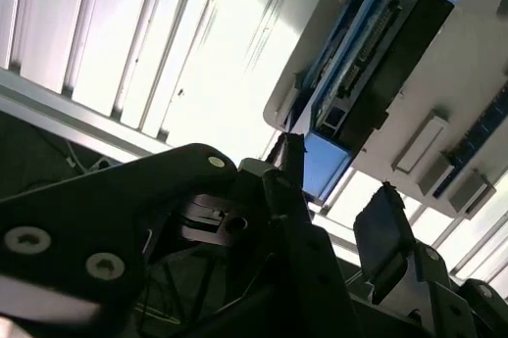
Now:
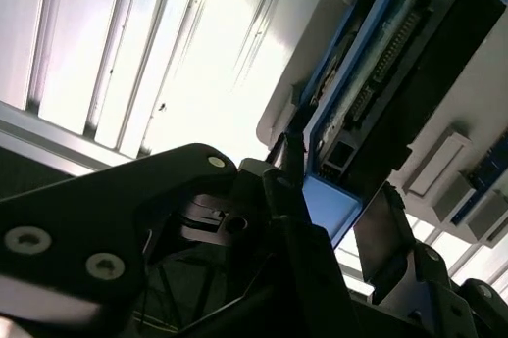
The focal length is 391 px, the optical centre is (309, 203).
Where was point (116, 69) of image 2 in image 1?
[141, 58]
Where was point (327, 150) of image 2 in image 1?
[324, 114]
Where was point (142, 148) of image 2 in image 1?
[161, 129]
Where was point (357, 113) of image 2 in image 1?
[347, 84]
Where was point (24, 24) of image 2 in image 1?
[64, 19]
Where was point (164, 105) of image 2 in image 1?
[182, 90]
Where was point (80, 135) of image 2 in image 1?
[108, 117]
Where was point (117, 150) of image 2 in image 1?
[139, 130]
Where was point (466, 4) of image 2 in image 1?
[425, 4]
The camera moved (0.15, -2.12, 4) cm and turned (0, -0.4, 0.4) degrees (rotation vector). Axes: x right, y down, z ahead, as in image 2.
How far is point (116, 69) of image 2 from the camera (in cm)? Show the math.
Match in image 1: (141, 58)
Lens distortion: small
With the camera's turn undone = (141, 58) rotated by (0, 0.4, -0.4) degrees = (143, 60)
Parallax in x = 143 - 116 = 27 px
Pixels from centre = 143 - 309 = -166 px
Depth = (focal length · move right - pixels from centre · move ahead) / parallax = (391 · 0.15 - (-166) · 4) / 27 = (58.65 - (-664)) / 27 = 722.65 / 27 = 26.8 cm
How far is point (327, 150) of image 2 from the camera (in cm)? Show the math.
Match in image 1: (324, 114)
Lens distortion: small
With the camera's turn undone = (324, 114) rotated by (0, 0.4, -0.4) degrees = (326, 114)
Parallax in y = 114 - 150 = -36 px
Pixels from centre = 114 - 203 = -89 px
Depth = (focal length · move down - pixels from centre · move ahead) / parallax = (391 · (-2.12) - (-89) · 4) / (-36) = (-828.92 - (-356)) / (-36) = -472.92 / (-36) = 13.1 cm
